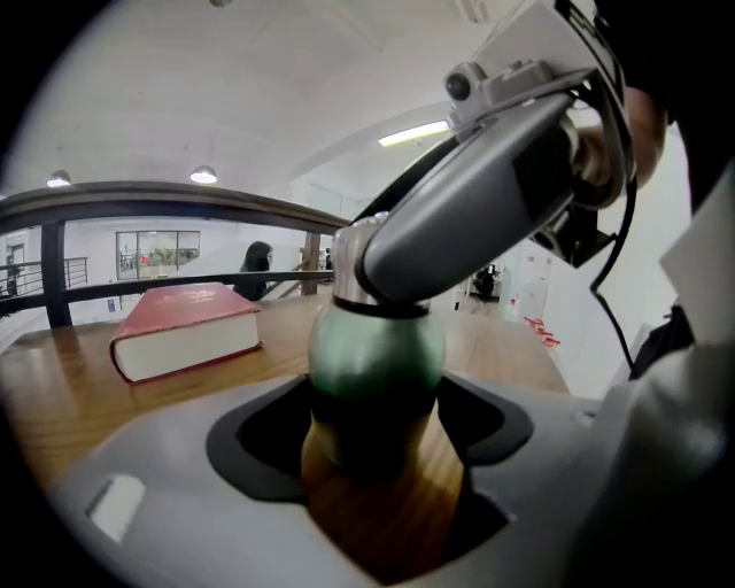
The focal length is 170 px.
Q: distance between pixel column 479, row 368 and pixel column 283, row 162 in m? -> 3.38
Is pixel column 332, row 180 nearer to the camera than pixel column 270, row 385, or the other way round? -> pixel column 270, row 385
What is the distance between the camera and pixel column 310, row 147 in m? -> 1.80
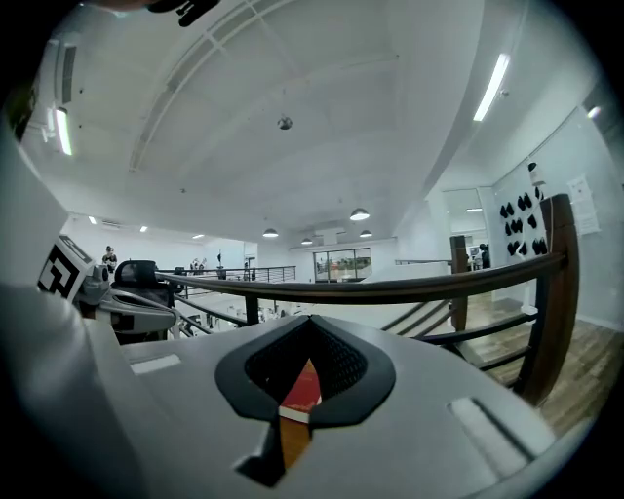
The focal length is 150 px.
Q: distance between pixel column 431, row 222 and pixel column 403, row 142 in m? -> 1.55
Is pixel column 364, row 133 nearer to the camera than pixel column 403, row 142, or the other way round? -> pixel column 403, row 142
What is the distance between the camera and pixel column 364, row 203 in m? -> 5.18
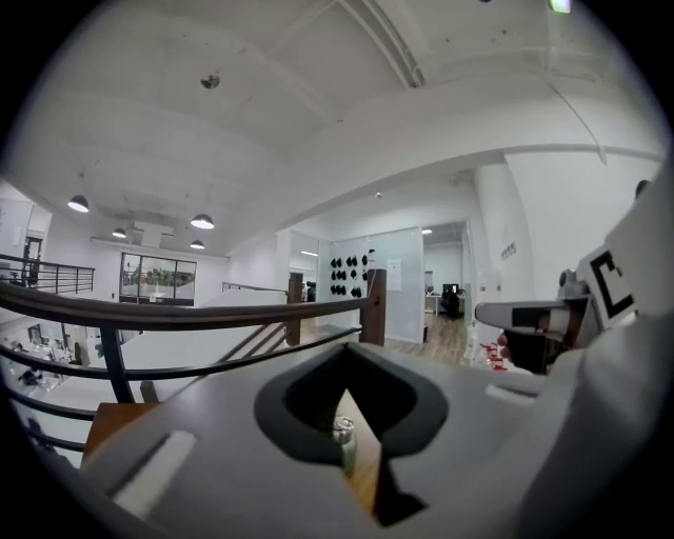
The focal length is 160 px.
Q: distance between pixel column 223, row 343 and pixel column 399, row 272 in m? -> 3.26
Is pixel column 223, row 343 nearer to the camera than pixel column 399, row 272, or the other way round? -> pixel column 223, row 343
What is the distance between the camera and pixel column 284, row 241 in m? -> 3.26
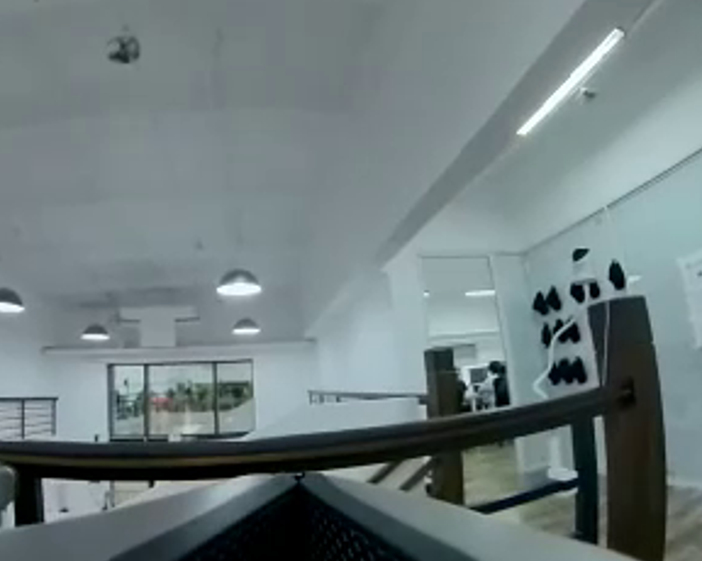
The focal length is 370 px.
Q: distance between pixel column 166, row 118 and pixel column 600, row 74 in m? -> 3.61
Is pixel column 166, row 118 nearer to the camera than pixel column 600, row 74, or the other way round? -> pixel column 600, row 74
What is the distance between the camera and pixel column 369, row 191 in m? -> 3.03
